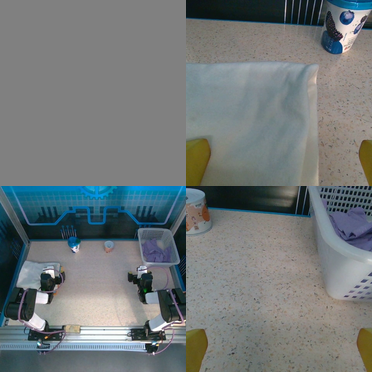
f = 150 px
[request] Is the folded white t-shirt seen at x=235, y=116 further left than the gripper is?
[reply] yep
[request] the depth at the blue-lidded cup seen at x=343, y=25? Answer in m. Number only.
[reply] 0.253
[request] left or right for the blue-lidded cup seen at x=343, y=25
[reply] right
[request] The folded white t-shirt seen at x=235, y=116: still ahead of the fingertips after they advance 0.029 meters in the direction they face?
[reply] nope
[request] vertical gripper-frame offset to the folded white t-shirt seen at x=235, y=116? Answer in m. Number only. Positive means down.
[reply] -0.014
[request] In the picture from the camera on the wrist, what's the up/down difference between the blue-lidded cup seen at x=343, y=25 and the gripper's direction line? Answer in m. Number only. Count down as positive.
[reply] -0.059
